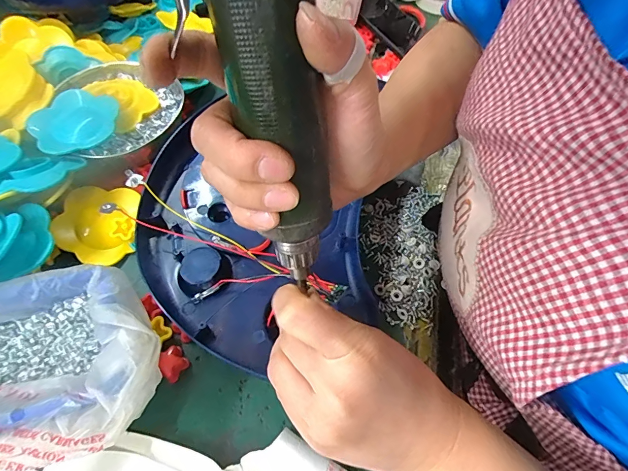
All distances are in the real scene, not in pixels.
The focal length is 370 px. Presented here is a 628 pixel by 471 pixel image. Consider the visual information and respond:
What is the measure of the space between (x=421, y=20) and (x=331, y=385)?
0.608m

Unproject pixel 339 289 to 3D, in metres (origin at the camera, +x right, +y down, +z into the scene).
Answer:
(0.019, 0.040, 0.273)

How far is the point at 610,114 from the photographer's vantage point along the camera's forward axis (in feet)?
0.464

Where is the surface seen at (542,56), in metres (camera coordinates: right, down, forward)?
(0.108, -0.084, 0.174)

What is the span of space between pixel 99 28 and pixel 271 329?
1.563 feet

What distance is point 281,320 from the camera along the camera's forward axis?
0.168 m

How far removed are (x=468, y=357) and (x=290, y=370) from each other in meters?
0.184

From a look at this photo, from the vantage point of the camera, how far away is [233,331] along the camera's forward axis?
277mm

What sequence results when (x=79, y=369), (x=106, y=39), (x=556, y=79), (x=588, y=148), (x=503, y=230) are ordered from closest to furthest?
(x=588, y=148) → (x=556, y=79) → (x=503, y=230) → (x=79, y=369) → (x=106, y=39)

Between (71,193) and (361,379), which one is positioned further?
(71,193)

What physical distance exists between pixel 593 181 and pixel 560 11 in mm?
76

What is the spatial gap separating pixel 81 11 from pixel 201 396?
432 millimetres

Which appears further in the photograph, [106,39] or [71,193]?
[106,39]

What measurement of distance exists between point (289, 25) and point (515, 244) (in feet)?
0.445

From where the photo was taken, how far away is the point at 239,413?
275 millimetres

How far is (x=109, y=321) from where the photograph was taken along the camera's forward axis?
24.5 centimetres

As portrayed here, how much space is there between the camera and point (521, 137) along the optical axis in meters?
0.176

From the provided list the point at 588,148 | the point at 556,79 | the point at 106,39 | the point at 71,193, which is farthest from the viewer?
the point at 106,39

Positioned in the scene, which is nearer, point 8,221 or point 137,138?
point 8,221

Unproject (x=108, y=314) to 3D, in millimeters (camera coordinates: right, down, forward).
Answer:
(-137, 53, 248)

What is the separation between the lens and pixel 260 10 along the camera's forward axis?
0.127 m

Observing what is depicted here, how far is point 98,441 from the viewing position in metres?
0.206

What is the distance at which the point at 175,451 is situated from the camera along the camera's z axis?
0.823 ft
